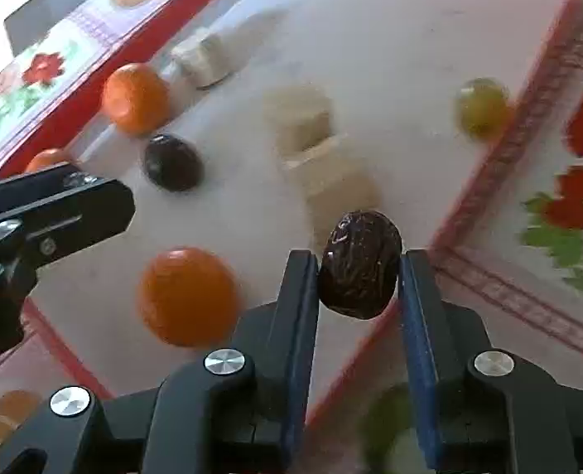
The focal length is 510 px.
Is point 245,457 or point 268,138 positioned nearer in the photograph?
point 245,457

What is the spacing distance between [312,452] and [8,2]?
9.733 ft

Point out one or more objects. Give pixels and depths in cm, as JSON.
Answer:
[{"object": "red-rimmed white tray", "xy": [411, 37], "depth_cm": 23.7}, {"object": "green fruit", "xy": [480, 106], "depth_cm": 18.6}, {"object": "dark round fruit", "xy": [172, 162], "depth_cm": 21.6}]

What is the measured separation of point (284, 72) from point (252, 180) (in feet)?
0.215

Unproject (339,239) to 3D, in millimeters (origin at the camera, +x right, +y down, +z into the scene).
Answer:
(12, 1, 125)

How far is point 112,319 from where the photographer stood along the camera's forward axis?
20.8cm

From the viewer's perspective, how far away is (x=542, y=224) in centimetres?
17.6

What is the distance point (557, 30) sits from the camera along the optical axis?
0.178 m

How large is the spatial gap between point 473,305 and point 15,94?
0.316 m

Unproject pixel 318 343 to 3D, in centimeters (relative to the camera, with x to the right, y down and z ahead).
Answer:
(0.9, 3.8, 18.0)

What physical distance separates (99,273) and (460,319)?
0.572 feet

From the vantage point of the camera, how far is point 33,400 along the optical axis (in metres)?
0.200

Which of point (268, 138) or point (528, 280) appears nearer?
point (528, 280)

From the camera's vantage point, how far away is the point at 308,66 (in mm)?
246

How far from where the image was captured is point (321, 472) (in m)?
0.160

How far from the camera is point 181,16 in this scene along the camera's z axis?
0.908 feet

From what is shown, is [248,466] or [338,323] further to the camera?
[338,323]

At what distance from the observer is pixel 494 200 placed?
0.187 meters
